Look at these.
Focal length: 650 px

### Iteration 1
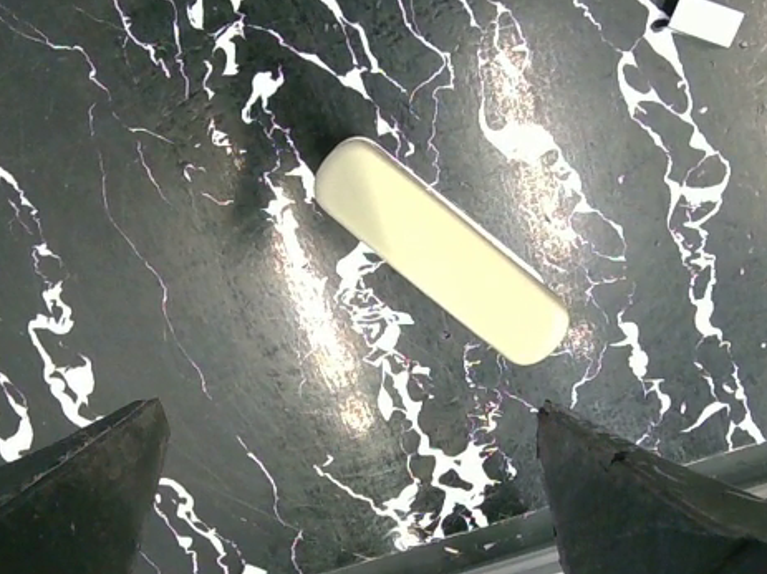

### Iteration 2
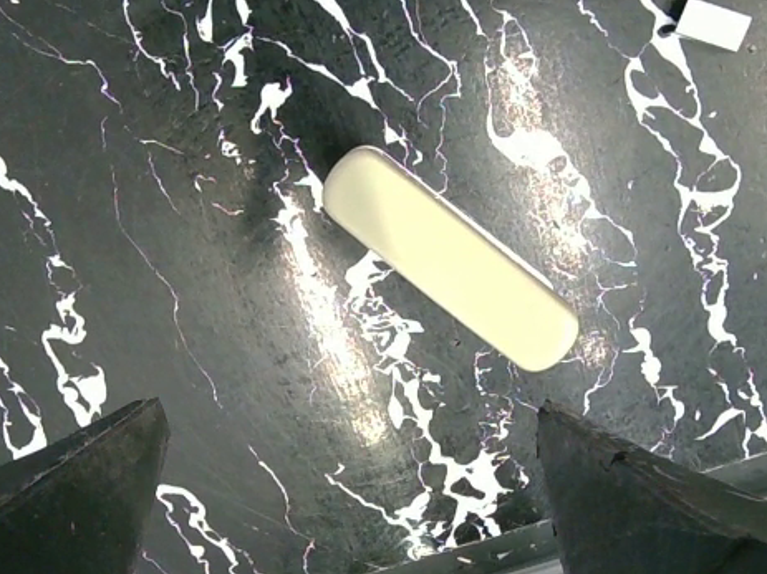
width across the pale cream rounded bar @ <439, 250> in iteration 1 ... 2.9 cm
